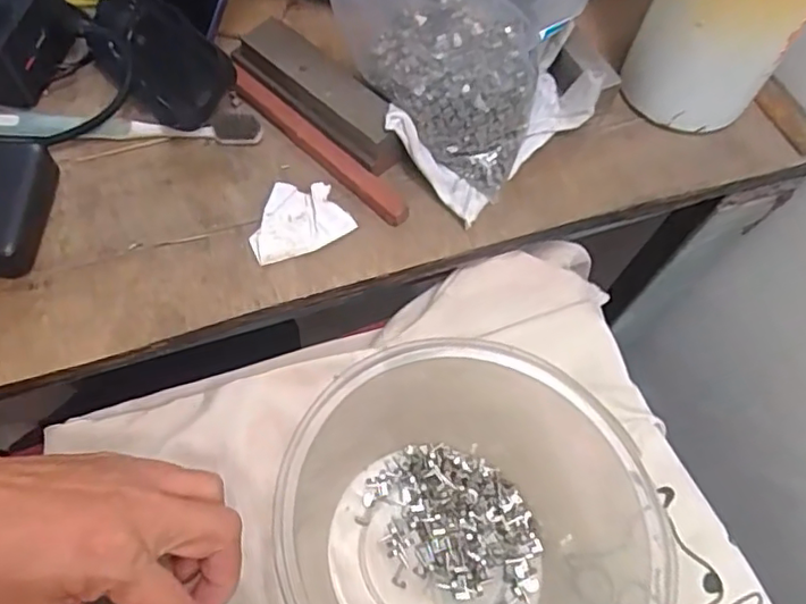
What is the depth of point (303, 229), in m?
0.347
